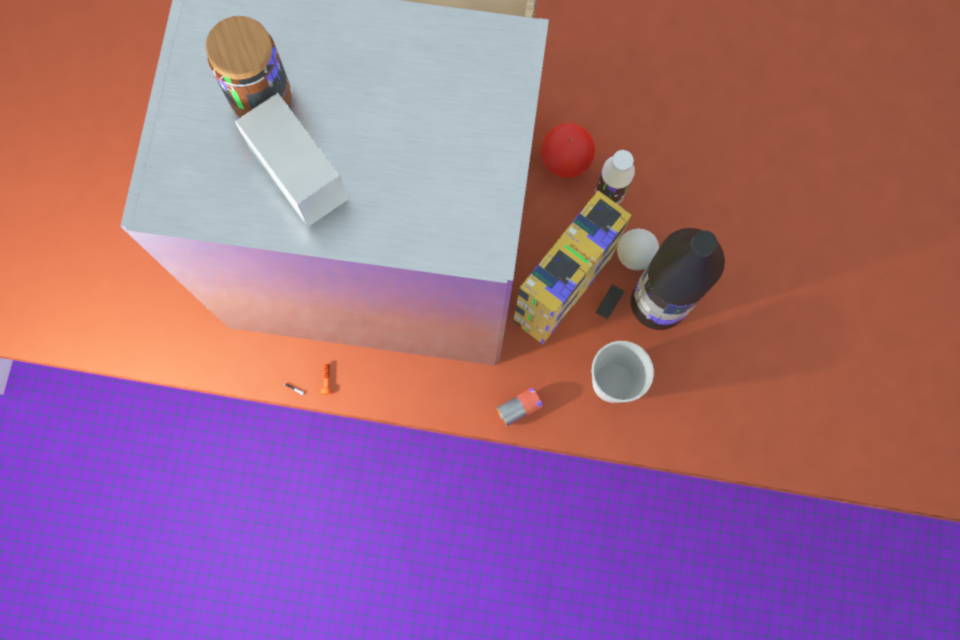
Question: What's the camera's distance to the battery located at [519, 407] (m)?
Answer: 1.49

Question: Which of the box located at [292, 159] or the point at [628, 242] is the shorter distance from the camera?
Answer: box located at [292, 159]

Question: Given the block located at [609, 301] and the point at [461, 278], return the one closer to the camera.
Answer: point at [461, 278]

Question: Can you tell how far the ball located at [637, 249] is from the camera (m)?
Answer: 1.52

